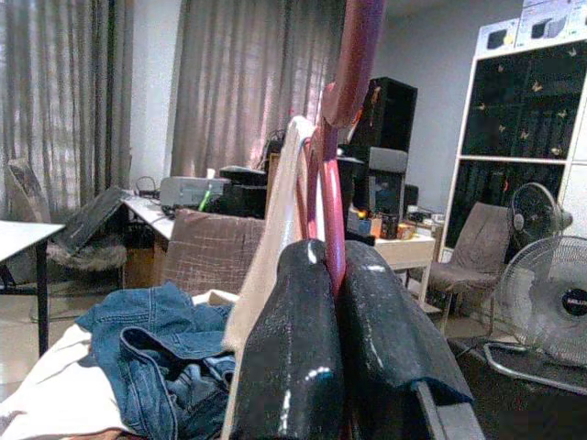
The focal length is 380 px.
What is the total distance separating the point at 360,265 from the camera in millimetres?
77

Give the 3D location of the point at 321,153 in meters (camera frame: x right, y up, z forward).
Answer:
(0.006, 0.016, 0.084)

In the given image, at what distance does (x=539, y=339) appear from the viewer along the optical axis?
1.444 m

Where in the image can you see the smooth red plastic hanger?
(333, 202)

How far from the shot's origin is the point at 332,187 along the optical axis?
3.30 inches

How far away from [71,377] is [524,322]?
61.47 inches

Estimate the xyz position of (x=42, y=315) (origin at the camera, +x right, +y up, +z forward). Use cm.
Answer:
(-88.2, -32.5, 127.7)

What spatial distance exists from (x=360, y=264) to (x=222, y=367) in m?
0.441

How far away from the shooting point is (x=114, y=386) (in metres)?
0.444

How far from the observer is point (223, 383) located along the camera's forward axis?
1.471 feet

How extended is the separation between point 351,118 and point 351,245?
0.095 feet

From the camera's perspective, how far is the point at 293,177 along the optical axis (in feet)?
0.541

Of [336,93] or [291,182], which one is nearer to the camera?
[336,93]

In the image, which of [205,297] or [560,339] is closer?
[205,297]

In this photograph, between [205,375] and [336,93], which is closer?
[336,93]

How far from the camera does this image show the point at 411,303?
7.0 cm

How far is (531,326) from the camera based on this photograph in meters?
1.447

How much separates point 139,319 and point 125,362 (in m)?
0.107
